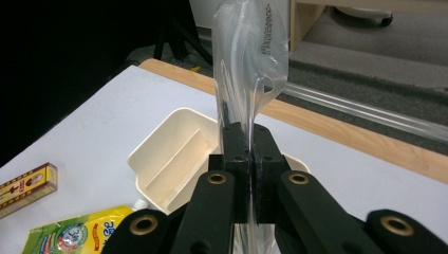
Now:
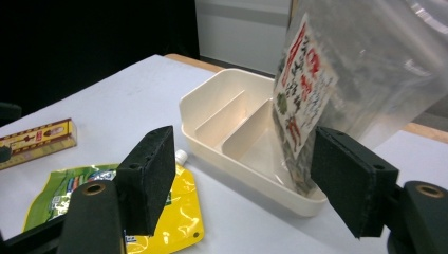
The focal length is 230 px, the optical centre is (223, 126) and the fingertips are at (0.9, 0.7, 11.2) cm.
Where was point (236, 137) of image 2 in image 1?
[182, 193]
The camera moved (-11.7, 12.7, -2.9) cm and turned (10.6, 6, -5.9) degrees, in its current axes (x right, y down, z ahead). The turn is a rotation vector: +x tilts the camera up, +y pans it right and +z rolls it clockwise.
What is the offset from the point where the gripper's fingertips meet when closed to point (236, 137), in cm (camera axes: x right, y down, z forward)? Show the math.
Match in image 1: (182, 193)
Lens distortion: small
Corrected for the turn = (182, 193) rotated by (-10.6, -6, 5.9) degrees = (143, 238)
Disparity in y = 238 - 137 = 101 px
Pixels from centre = 238 - 126 = 112 px
Depth = (focal length · move down - pixels from centre · move ahead) / disparity = (230 · 12.7 - 112 · (-2.9)) / 101 = (2921 - (-324.8)) / 101 = 3245.8 / 101 = 32.1 cm
Right of the camera = (x - centre x) · depth / focal length = (236 - 223) · 32.1 / 230 = 1.8 cm
Down from the camera = (y - centre y) · depth / focal length = (137 - 126) · 32.1 / 230 = 1.5 cm
From the fingertips = (right, down, depth) - fingertips = (1.8, 1.5, 32.1) - (0.9, 0.7, 11.2) = (0.9, 0.8, 20.9) cm
Between the fingers? no
